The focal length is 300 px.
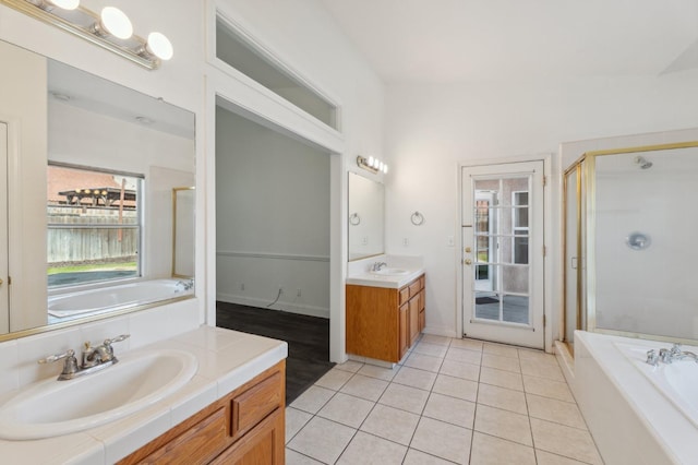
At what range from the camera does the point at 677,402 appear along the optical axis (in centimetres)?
135

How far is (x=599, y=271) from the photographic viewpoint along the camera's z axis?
275 cm

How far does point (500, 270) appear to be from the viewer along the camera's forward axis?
3.41m

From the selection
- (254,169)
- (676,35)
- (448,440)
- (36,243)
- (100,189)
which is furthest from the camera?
(254,169)

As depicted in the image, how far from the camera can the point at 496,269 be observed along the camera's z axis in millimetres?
3428

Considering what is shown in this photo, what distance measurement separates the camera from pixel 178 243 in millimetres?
1498

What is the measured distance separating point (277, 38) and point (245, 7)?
30 cm

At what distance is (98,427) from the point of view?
740 millimetres

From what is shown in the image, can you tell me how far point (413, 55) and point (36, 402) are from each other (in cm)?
355

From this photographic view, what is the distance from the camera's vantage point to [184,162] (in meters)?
1.49

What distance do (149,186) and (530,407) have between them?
2806 mm

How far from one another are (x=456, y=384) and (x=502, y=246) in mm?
1626

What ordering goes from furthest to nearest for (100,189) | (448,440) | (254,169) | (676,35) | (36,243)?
1. (254,169)
2. (676,35)
3. (448,440)
4. (100,189)
5. (36,243)

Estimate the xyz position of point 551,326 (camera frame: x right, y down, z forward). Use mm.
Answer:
(2125, 991, 3203)

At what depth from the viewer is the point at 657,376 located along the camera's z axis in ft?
5.37

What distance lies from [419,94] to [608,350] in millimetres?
3130

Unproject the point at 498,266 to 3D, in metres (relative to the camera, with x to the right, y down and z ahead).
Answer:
(1.68, 0.38, 3.42)

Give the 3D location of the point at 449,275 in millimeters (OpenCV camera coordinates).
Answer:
(1195, 510, 3611)

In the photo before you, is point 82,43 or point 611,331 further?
point 611,331

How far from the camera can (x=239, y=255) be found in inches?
193

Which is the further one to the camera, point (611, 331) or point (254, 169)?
point (254, 169)

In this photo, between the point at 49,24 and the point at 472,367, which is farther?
the point at 472,367

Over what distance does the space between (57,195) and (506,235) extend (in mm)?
3601
